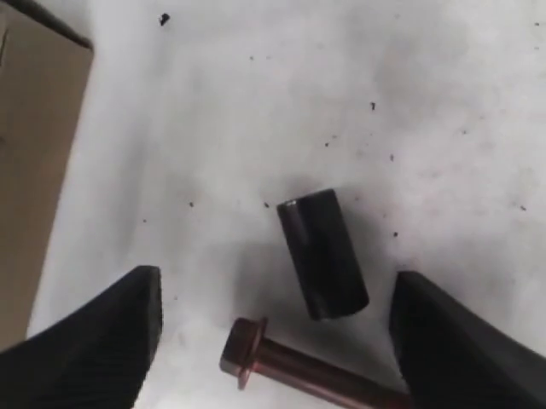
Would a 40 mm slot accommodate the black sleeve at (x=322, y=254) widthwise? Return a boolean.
True

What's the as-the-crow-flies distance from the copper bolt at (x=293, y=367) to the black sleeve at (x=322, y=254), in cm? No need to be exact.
Around 3 cm.

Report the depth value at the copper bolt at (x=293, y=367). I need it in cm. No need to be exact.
Around 12 cm.

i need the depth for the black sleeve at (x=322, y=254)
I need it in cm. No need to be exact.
Around 12 cm.

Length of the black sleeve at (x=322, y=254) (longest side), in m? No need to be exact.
Around 0.04 m.

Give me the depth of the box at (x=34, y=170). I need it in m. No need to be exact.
Around 0.13 m.

